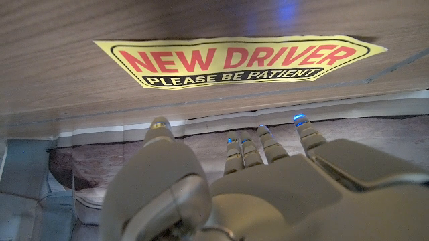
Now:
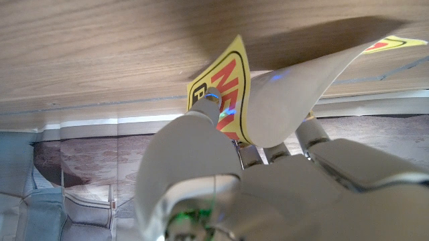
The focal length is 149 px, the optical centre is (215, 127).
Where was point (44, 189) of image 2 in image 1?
[57, 192]
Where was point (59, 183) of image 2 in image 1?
[71, 187]
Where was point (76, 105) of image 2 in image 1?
[85, 114]
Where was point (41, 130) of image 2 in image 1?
[55, 137]
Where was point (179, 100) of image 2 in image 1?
[177, 107]
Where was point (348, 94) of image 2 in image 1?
[341, 97]
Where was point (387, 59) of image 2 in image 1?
[364, 65]
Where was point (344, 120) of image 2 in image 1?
[339, 123]
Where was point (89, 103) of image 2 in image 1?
[96, 112]
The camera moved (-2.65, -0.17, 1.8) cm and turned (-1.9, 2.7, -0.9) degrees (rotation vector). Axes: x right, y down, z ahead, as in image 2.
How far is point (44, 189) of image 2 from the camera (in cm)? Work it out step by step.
In image 1: (57, 192)
Lens distortion: small, but non-square pixels can throw off triangulation
Depth by eye ≈ 55.4 cm
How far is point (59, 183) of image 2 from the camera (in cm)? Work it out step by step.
In image 1: (71, 187)
Lens distortion: small, but non-square pixels can throw off triangulation
Depth by eye ≈ 53.0 cm
